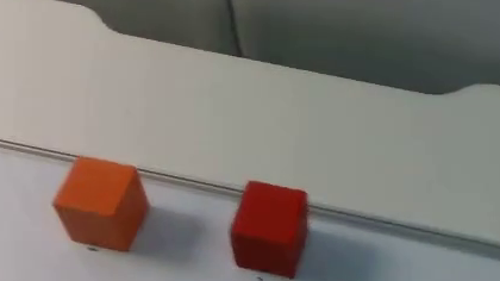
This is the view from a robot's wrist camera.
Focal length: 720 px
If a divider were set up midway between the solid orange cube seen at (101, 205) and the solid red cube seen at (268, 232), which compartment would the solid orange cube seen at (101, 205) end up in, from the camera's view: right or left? Left
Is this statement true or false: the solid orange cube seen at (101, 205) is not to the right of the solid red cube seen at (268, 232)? True
